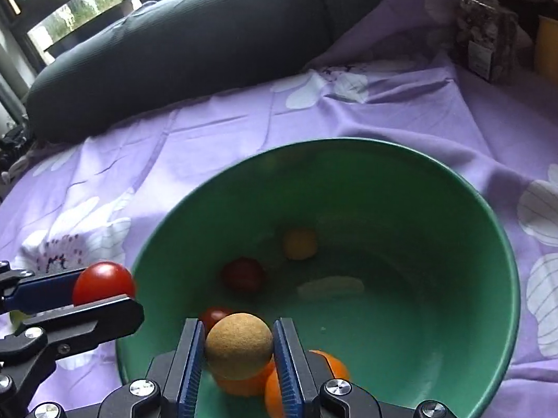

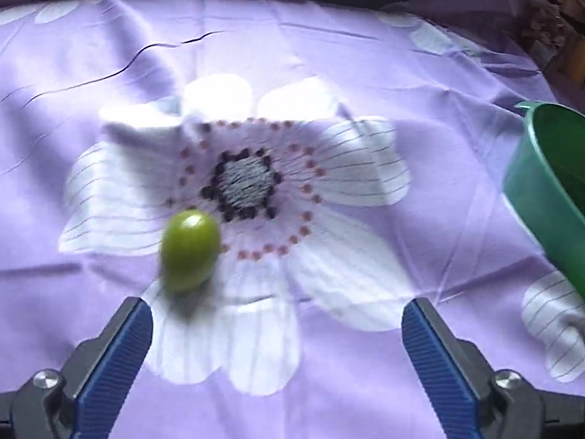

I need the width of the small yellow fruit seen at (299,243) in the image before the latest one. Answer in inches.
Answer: About 1.0 inches across.
